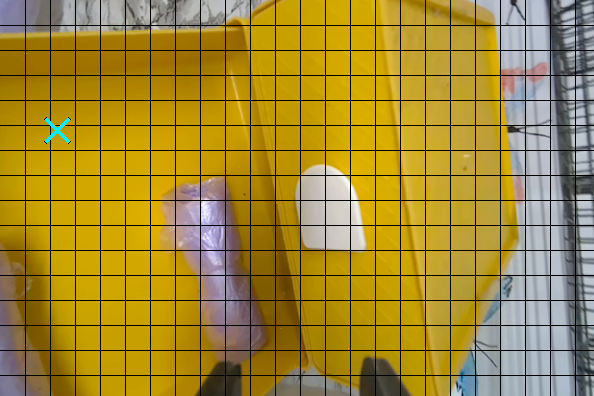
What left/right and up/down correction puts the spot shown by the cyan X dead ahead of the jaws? Move 11.9 centimeters to the left and 3.0 centimeters up.
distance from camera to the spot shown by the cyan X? Approximately 17.7 centimeters.
